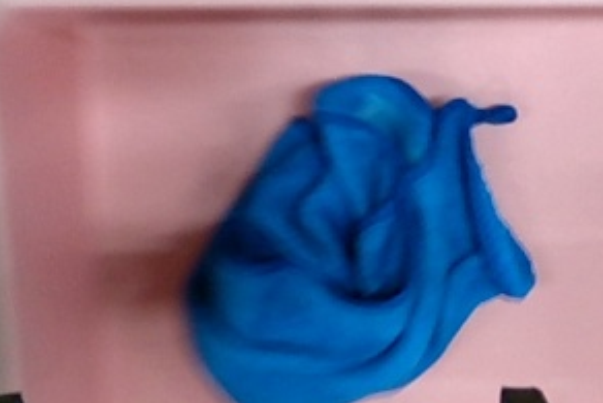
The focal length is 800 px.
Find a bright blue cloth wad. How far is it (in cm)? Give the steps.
Location: (364, 242)
Opposite edges: (202, 359), (474, 153)
Size in the image = sqrt((474 - 202)^2 + (359 - 153)^2) = 341 px
Real size ≈ 13.4 cm
Depth = focal length * real size / size in the image = 800 * 13.4 / 341 = 31.4 cm
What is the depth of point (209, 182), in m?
0.329
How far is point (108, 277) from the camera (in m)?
0.334
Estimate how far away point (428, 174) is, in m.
0.303
